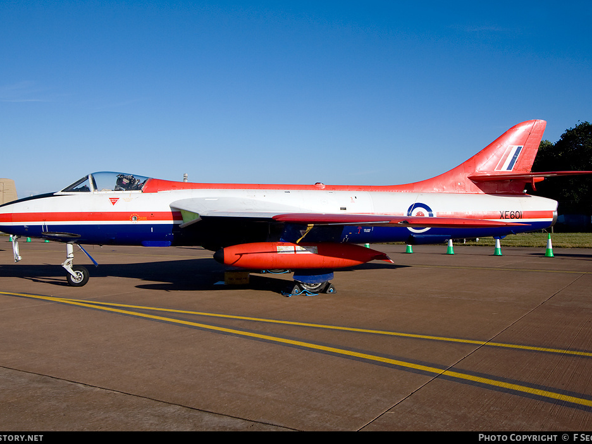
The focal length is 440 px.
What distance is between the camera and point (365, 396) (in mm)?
4119

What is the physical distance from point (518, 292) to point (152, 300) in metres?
7.81

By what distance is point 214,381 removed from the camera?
178 inches

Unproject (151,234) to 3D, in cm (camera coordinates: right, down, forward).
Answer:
(-351, 30, 1077)

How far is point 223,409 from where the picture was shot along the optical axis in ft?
12.6

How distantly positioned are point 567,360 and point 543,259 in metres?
13.4

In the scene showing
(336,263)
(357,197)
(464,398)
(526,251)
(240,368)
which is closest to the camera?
(464,398)

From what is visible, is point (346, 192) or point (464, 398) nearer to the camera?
point (464, 398)

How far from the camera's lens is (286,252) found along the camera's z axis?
369 inches

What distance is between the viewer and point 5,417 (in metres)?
3.66

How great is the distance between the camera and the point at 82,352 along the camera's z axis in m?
5.52

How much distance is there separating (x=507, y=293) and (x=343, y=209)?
4195 millimetres

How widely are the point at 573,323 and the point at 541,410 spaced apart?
385 centimetres

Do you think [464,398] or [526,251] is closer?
[464,398]

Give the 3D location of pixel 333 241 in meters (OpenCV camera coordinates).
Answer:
(0.86, 0.45, 10.31)

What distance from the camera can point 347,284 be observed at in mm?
11122

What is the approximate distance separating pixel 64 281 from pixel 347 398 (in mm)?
10329

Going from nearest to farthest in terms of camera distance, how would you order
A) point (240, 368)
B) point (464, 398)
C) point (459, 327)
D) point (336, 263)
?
point (464, 398) → point (240, 368) → point (459, 327) → point (336, 263)

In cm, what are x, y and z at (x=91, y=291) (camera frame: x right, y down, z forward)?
(-474, 160, 1024)

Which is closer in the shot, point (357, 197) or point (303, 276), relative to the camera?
point (303, 276)

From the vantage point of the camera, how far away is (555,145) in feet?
160

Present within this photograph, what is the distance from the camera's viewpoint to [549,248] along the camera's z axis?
18356mm

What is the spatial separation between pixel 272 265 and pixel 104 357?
4417mm
